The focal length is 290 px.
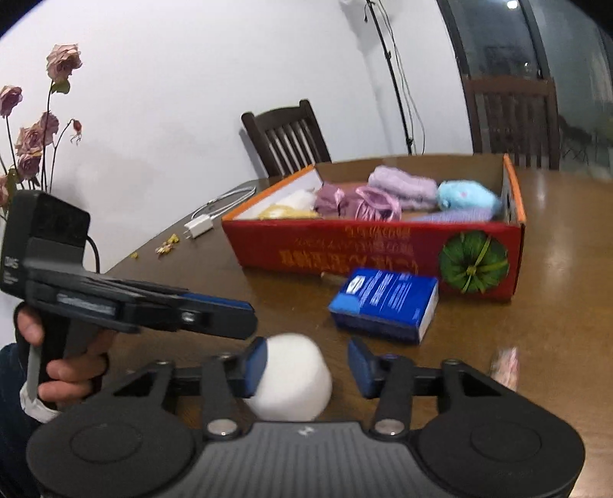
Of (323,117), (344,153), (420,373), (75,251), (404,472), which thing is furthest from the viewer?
(344,153)

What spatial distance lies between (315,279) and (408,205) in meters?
0.178

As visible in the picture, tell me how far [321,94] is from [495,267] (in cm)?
136.7

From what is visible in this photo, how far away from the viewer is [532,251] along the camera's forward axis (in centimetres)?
22.8

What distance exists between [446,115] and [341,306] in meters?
1.831

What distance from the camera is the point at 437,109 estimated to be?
1.449 metres

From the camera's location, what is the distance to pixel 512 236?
0.159 meters

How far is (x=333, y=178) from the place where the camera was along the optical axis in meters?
0.470

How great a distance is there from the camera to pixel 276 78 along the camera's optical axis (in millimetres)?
967

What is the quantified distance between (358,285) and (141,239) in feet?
2.286

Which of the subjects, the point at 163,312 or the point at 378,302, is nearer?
the point at 163,312

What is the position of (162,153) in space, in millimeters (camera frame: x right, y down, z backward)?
(-421, -359, -694)

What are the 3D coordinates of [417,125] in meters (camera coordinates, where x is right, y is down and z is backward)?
(0.723, -0.998, -1.578)

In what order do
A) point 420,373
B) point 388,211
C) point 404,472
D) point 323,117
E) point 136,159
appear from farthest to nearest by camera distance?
point 323,117
point 136,159
point 388,211
point 420,373
point 404,472

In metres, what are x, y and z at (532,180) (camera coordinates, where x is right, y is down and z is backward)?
(0.393, -0.168, -0.360)

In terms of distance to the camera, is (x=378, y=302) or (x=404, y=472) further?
(x=378, y=302)

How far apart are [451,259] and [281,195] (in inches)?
11.51

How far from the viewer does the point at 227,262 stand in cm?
41.0

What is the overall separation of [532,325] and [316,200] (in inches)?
11.95

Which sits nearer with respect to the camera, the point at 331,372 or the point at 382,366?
the point at 382,366

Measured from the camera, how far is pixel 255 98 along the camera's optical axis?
0.913 m

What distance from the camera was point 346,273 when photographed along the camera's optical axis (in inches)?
10.83

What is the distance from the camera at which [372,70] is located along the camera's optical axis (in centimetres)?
150.0
